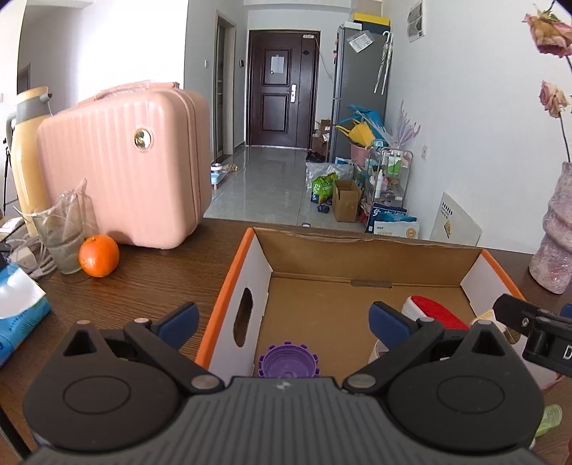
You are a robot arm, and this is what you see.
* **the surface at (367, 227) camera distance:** 1.85 m
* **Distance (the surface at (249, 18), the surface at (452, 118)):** 3.98 m
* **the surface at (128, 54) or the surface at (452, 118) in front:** the surface at (452, 118)
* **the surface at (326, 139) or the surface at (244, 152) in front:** the surface at (326, 139)
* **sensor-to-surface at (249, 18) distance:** 3.29 m
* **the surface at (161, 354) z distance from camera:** 0.07 m
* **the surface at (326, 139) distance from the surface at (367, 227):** 1.89 m
